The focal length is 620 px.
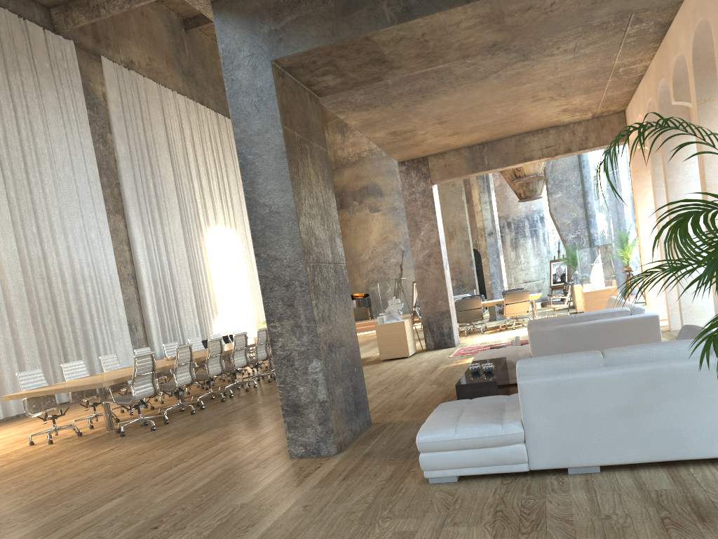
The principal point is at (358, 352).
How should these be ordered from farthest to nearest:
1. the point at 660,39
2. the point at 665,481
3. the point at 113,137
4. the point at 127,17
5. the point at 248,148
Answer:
the point at 127,17 > the point at 113,137 > the point at 660,39 > the point at 248,148 > the point at 665,481

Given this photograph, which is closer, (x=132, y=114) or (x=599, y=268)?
(x=132, y=114)

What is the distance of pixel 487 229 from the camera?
59.0ft

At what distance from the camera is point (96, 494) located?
5207 millimetres

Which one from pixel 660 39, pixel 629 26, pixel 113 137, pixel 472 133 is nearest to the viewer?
pixel 629 26

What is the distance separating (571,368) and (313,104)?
11.8ft

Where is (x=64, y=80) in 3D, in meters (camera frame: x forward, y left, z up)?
(14.82, 7.09, 6.55)

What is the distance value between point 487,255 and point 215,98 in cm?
1190

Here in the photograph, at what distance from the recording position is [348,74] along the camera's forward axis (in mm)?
5519

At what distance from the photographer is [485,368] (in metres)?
5.96

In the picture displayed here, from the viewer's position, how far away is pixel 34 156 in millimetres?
13571

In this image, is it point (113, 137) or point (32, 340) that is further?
point (113, 137)

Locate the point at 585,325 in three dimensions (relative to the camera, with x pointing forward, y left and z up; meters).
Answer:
(6.74, -2.47, 0.30)

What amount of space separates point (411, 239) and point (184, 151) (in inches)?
414

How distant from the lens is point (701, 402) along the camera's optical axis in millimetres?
3518

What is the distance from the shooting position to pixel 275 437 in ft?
20.9

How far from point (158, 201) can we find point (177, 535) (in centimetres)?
1580

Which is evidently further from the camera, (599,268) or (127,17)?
(599,268)

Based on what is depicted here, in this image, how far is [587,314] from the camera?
6.85 m

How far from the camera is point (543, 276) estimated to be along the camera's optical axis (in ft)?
81.5

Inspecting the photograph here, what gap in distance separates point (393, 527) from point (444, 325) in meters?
9.41

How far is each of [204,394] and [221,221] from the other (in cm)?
1278

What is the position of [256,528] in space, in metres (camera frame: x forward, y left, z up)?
(3.74, 0.62, -1.06)
